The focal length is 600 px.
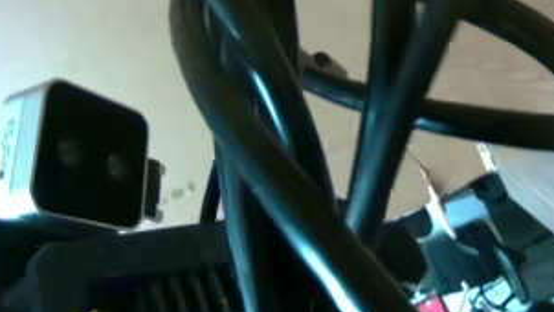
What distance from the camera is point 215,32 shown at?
0.091m

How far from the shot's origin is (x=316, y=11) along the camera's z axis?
2.851 ft

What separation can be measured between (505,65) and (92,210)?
1.568 feet

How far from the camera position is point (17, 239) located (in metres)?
0.188

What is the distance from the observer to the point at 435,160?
37.19 inches

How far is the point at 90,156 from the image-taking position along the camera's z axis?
0.642 feet

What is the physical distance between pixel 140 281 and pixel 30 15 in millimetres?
902

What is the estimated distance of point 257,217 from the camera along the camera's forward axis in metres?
0.081

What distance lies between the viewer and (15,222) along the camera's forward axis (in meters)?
0.184

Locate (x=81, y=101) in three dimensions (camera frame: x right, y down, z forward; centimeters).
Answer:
(-6.2, -1.8, 19.7)

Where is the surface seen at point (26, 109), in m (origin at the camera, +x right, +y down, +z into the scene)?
(-0.077, -0.015, 0.191)

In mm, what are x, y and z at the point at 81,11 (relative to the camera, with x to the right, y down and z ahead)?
(-300, -224, 942)

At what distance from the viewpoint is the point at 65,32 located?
95.2cm

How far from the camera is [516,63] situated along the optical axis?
53.2 cm
